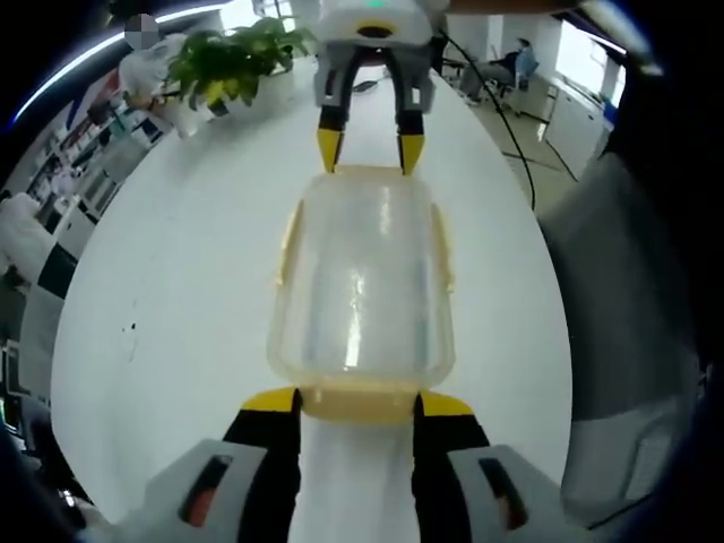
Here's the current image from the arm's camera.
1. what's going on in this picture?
two grippers with yellow tips are at opposite ends of a see-through plastic container over a white table, with a plant and some people in the room behind.
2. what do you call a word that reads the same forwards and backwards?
it's called a palindrome.
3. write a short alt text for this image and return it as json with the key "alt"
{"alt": "fisheye view of two yellow-tipped grippers at either end of a clear plastic box above a white table"}
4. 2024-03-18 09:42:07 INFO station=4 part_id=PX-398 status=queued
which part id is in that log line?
the part id is PX-398.
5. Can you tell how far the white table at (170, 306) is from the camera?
Maybe 24.9 centimetres.
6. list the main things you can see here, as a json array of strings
["plastic container", "gripper jaws with yellow tips", "white table", "green plant", "people", "black cable", "windows"]
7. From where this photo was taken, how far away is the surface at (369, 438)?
I'd estimate 17.4 centimetres.
